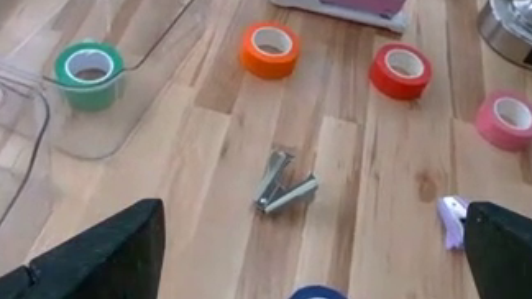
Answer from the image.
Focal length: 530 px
Assuming the axes x right, y down, z forward, what is the location of the green tape roll in centimetres relative to the camera? Answer: (-16.6, -7.1, 48.8)
